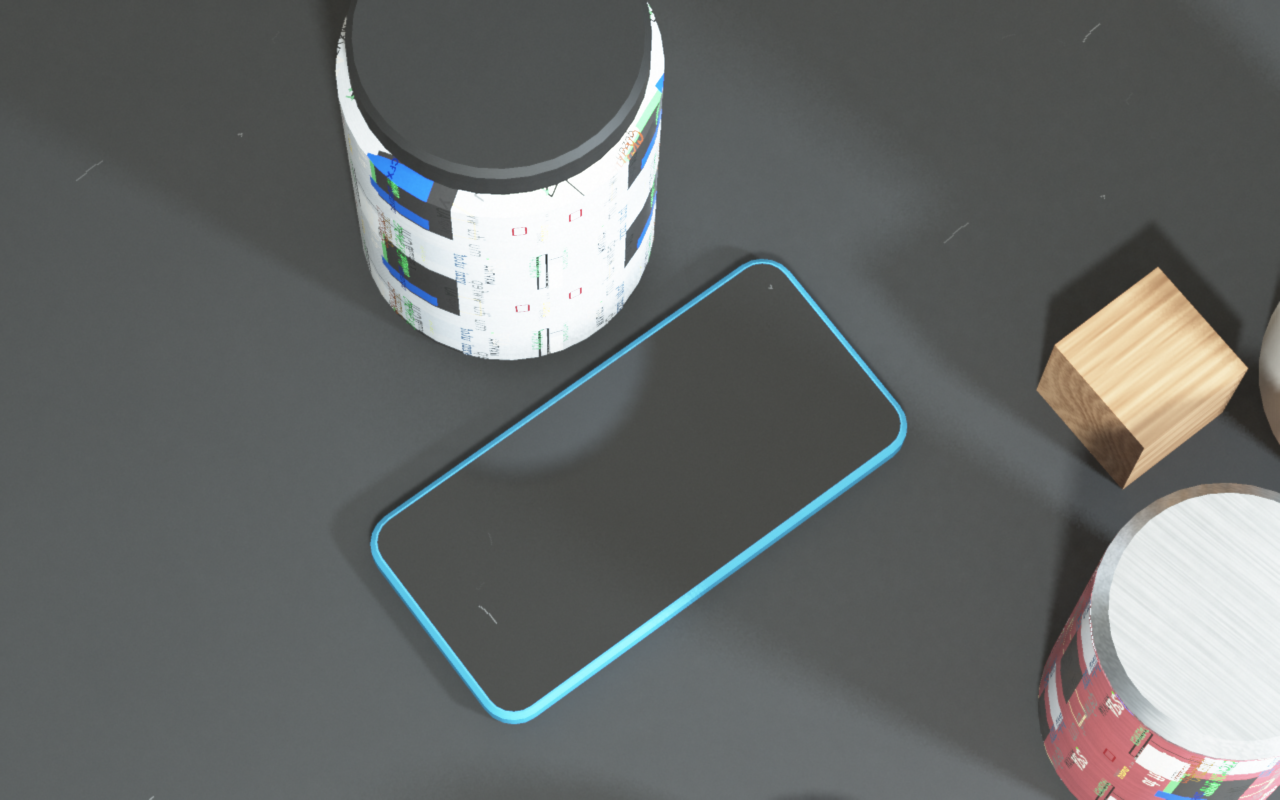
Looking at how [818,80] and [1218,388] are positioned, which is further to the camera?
[818,80]

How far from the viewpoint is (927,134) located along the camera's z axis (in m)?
1.009

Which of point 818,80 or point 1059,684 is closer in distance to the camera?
point 1059,684

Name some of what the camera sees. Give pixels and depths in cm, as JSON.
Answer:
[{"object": "phone", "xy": [637, 490], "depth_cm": 96.1}, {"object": "jar", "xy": [503, 163], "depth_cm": 85.4}]

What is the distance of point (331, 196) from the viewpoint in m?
0.998

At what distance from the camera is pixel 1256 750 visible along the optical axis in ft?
2.748

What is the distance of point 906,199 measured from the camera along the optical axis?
100.2 centimetres

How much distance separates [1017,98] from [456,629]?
24.1 cm

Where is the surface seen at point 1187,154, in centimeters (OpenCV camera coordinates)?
(16.7, -7.5, 100.8)

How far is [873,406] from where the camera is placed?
0.971m

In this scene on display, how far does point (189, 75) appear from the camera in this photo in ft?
3.315

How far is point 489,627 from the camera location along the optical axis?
3.107ft

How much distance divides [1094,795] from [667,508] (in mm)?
148

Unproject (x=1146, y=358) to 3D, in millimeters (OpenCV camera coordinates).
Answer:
(145, -12, 944)

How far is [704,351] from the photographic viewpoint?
976mm

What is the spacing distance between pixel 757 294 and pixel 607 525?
85mm

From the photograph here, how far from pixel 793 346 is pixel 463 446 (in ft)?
0.335
